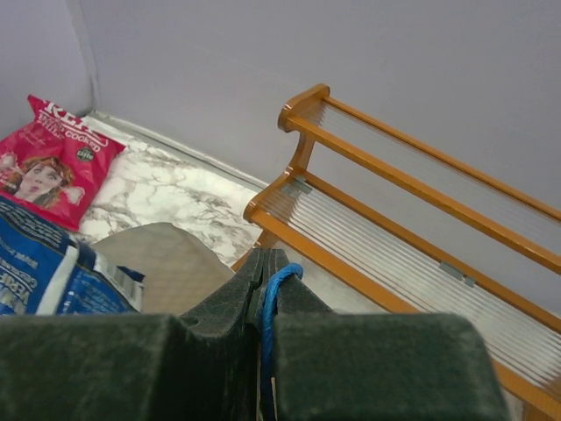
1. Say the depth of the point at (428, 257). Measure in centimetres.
48.8 cm.
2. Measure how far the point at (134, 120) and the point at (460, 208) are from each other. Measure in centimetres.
74.8 cm.
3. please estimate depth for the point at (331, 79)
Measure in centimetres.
56.9 cm.
